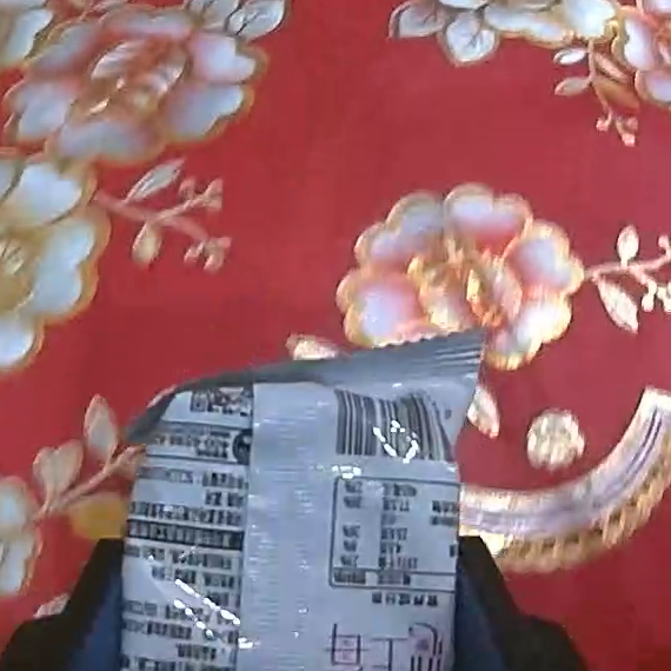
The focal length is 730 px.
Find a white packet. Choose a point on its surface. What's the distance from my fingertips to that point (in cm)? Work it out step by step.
Where the fingertips would meet: at (284, 559), depth ≈ 13.1 cm
White packet: at (293, 518), depth ≈ 10.4 cm
Forward = object depth - fingertip depth = 10.4 - 13.1 = -2.7 cm
Right of the fingertips ≈ 0.1 cm
Down from the fingertips ≈ -1.3 cm
Straight-line distance = √(forward² + right² + down²) = √((-2.7)² + 0.1² + (-1.3)²) = 3.0 cm
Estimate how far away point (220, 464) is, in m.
0.10
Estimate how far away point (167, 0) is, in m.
0.17
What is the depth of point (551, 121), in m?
0.16
